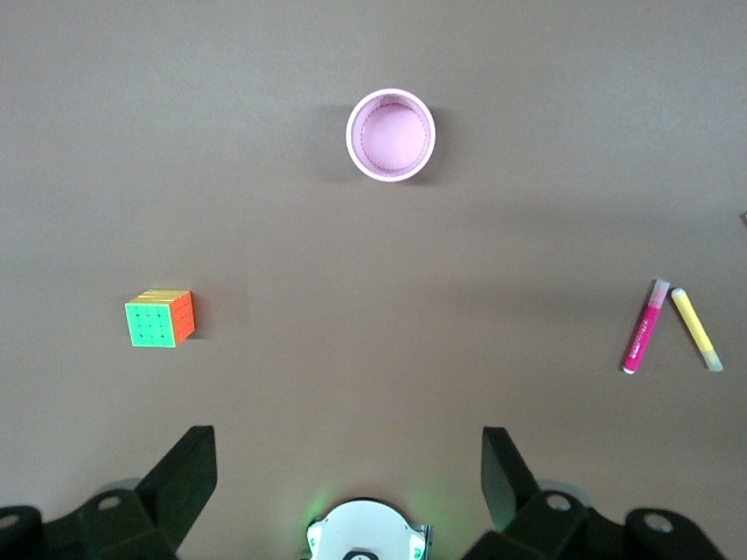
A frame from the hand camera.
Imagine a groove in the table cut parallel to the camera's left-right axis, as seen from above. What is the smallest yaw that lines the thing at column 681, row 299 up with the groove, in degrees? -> 56
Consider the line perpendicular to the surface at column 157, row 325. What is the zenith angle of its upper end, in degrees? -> 1
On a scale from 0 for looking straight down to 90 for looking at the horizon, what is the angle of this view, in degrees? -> 17
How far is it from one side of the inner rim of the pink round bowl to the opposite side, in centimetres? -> 8.1
